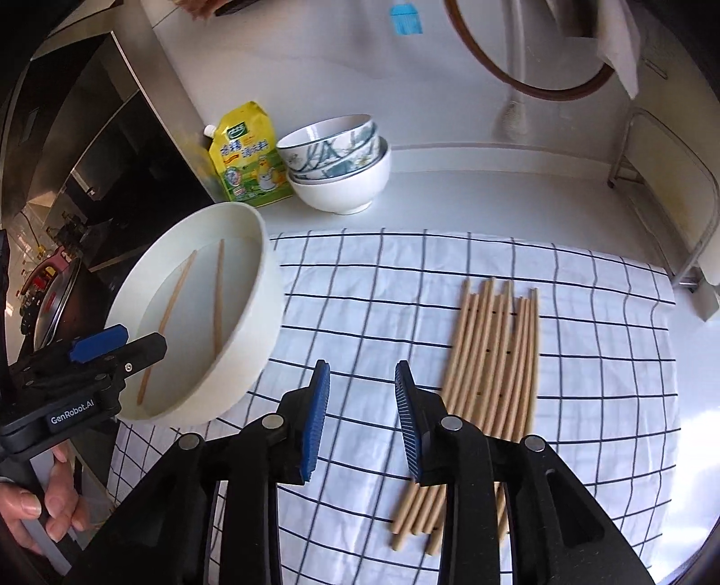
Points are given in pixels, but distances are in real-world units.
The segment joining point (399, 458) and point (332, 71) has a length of 442 mm.
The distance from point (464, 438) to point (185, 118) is 498 mm.
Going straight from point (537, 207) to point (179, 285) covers 504 mm.
